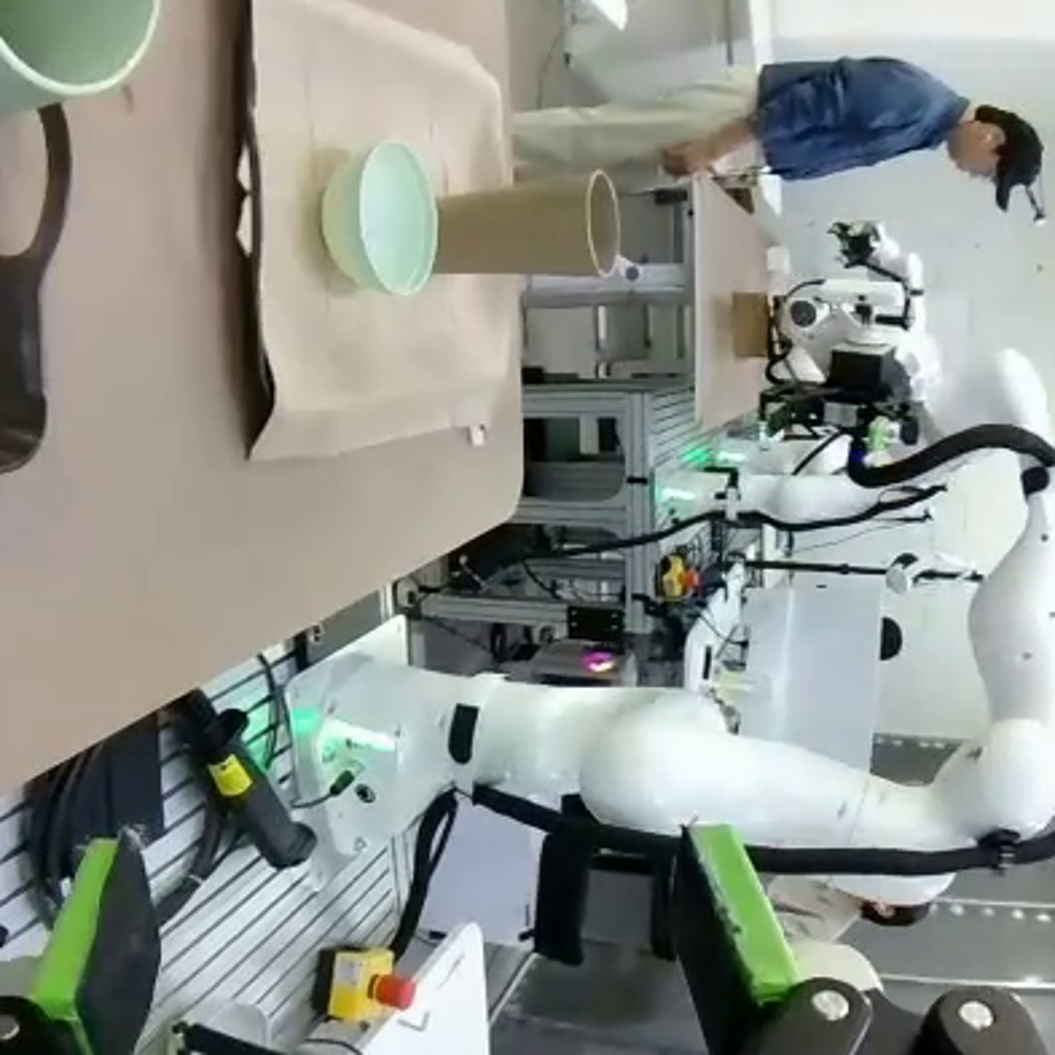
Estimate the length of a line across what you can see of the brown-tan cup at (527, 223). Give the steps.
Physical span ≈ 7.2 cm
Endpoints: (527, 183), (527, 272)
Apparent span = 272 - 183 = 89 px
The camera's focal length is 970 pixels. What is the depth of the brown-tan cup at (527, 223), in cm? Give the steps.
Depth = focal length * physical span / apparent span = 970 * 7.2 / 89 = 78.5 cm
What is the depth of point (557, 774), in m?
0.902
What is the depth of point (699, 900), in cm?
12.5
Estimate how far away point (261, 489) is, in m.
0.643
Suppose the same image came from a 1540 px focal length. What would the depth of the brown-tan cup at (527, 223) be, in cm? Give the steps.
Depth = focal length * physical span / apparent span = 1540 * 7.2 / 89 = 124.6 cm
